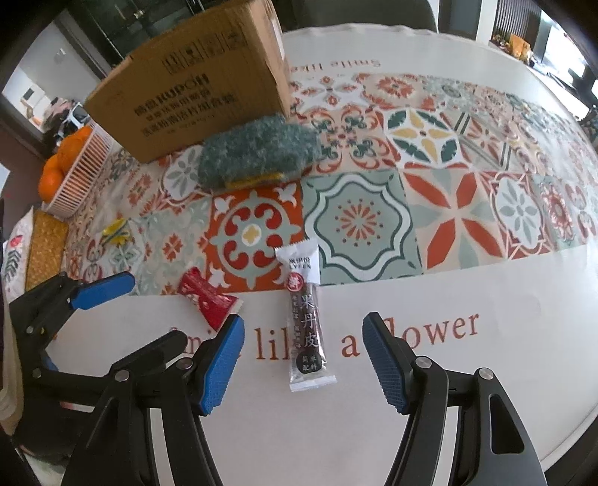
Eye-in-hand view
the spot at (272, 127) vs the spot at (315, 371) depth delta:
0.051 m
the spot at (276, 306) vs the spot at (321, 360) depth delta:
0.030 m
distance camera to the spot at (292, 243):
0.190 m
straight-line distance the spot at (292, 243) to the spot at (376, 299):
0.081 m
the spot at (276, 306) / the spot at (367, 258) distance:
0.081 m
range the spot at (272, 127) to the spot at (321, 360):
0.209 m
